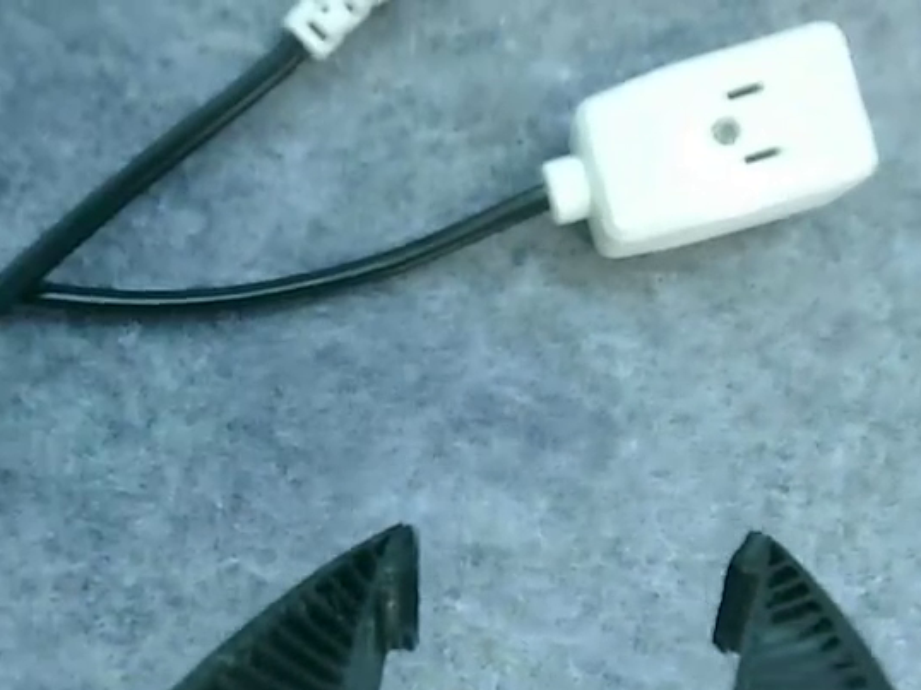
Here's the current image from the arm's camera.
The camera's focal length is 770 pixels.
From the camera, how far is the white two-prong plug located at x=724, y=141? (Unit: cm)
13.4 cm
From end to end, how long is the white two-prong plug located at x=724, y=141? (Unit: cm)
5.6 cm
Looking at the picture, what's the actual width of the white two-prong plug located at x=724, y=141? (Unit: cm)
3.1 cm
